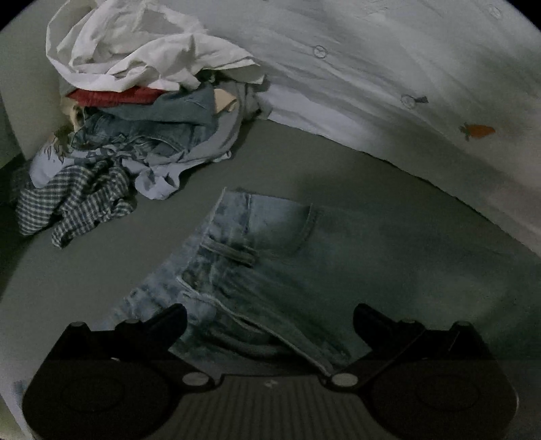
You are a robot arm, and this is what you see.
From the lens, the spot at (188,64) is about 33.1 centimeters away.
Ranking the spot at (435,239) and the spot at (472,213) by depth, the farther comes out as the spot at (472,213).
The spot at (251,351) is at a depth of 19.5 centimeters.
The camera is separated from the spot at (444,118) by 32.1 centimeters.
